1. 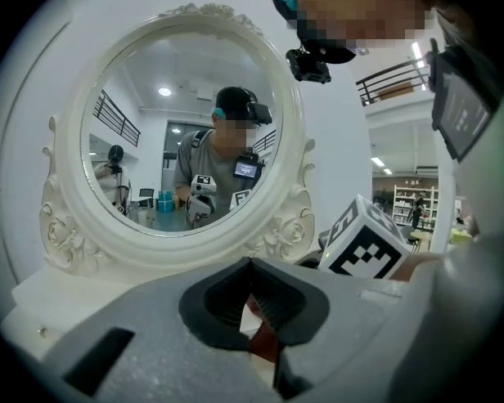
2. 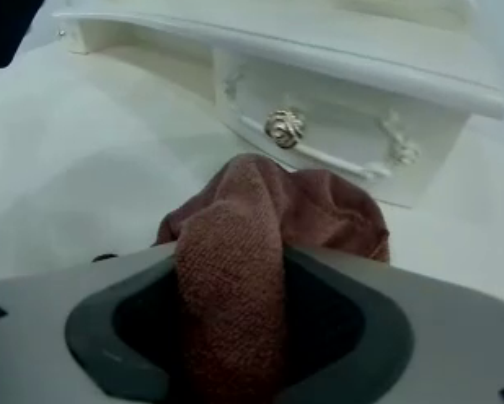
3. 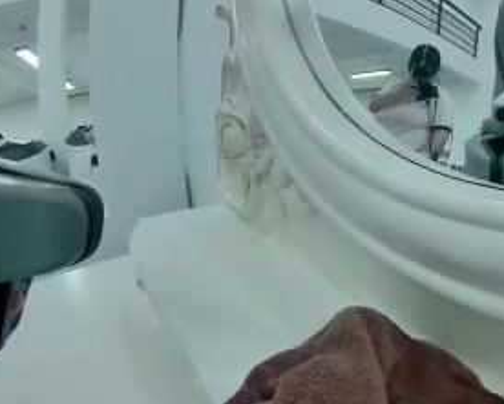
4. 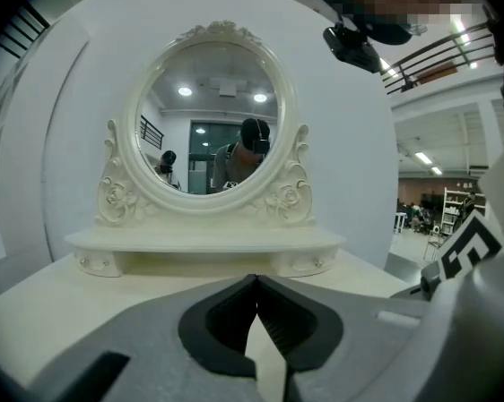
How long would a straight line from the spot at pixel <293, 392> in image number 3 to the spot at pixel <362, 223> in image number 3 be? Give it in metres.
0.103 m.
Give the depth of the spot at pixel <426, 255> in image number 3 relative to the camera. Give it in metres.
0.111 m.
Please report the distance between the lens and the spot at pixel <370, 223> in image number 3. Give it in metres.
0.145 m.
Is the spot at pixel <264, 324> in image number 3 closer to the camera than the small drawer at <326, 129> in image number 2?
No.
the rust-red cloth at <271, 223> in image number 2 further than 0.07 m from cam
Yes.
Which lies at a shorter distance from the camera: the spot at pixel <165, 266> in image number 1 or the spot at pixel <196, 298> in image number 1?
The spot at pixel <196, 298> in image number 1.
